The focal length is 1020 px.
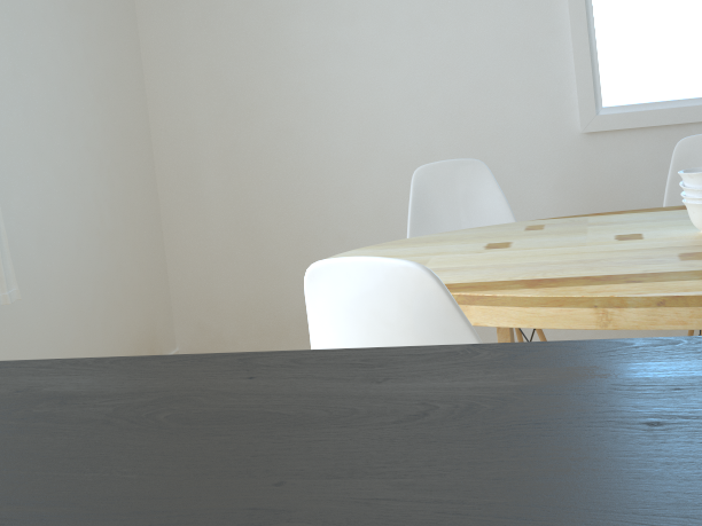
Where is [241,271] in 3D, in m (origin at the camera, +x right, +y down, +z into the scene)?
(-0.49, 0.04, 4.58)

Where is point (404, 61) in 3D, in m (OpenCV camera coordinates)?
(0.23, -0.85, 4.22)

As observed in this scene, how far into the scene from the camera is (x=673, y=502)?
0.54m

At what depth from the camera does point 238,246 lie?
4.56m

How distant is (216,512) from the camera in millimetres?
582

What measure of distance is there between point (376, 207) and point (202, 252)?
0.84m

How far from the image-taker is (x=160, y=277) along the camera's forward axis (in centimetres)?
458

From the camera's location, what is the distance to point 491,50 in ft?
13.6

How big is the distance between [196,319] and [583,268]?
2.69 metres

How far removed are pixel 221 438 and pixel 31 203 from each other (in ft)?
10.1

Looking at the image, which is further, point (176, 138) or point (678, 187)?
point (176, 138)

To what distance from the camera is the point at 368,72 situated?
168 inches

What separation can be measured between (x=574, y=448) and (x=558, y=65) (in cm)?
364

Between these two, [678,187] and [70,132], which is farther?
[70,132]

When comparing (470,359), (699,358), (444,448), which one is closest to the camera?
(444,448)

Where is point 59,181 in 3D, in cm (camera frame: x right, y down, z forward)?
(-110, -30, 376)

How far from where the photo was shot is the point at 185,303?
4669 mm

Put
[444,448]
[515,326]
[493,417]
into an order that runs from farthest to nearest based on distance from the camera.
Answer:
[515,326]
[493,417]
[444,448]

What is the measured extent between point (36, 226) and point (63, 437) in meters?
3.01

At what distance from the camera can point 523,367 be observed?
80 centimetres

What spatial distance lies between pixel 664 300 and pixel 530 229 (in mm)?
954

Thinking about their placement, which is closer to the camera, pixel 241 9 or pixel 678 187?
pixel 678 187

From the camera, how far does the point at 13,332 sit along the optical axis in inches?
135
